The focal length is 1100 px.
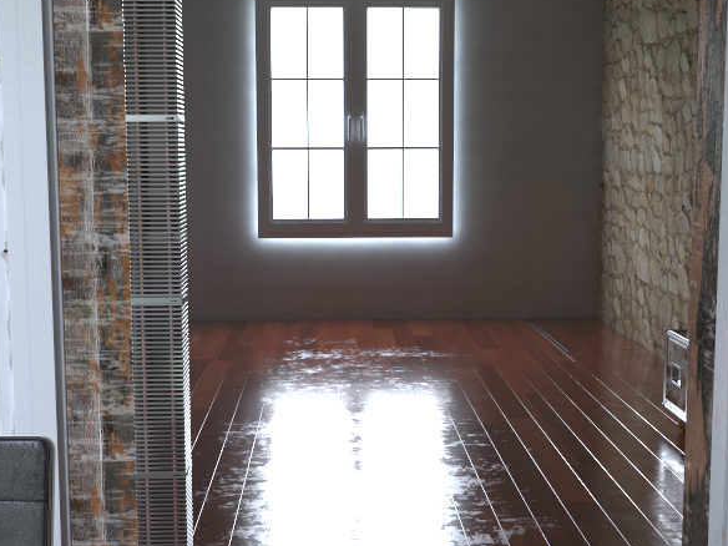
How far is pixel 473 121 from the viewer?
897 centimetres

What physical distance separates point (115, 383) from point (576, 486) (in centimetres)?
268

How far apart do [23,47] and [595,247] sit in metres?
7.25

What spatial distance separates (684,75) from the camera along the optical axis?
6.88 meters

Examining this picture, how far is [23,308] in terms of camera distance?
245 cm

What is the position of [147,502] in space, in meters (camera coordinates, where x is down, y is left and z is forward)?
(0.52, 0.49, 2.48)

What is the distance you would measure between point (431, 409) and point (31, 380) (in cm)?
373

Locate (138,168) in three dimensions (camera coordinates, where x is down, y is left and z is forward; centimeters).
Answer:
(-23, 49, 239)

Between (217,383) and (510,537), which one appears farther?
(217,383)

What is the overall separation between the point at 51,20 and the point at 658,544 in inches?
110

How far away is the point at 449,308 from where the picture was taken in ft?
30.0

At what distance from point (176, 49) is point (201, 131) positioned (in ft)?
21.6

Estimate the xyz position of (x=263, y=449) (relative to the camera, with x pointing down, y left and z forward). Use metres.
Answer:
(0.83, 0.47, 5.22)

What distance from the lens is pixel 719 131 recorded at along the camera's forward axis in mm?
2875

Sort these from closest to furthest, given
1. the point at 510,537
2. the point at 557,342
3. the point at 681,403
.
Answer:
the point at 510,537 < the point at 681,403 < the point at 557,342

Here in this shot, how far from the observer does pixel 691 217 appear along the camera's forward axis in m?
6.81

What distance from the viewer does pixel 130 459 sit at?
98.5 inches

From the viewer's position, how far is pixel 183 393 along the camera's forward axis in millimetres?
2451

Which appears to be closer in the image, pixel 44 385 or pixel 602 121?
pixel 44 385

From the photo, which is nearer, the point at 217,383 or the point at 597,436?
the point at 597,436

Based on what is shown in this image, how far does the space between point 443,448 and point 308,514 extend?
1.11 meters

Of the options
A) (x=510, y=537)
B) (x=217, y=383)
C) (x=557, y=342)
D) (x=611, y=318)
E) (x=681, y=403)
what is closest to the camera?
(x=510, y=537)

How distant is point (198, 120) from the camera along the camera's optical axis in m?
8.90
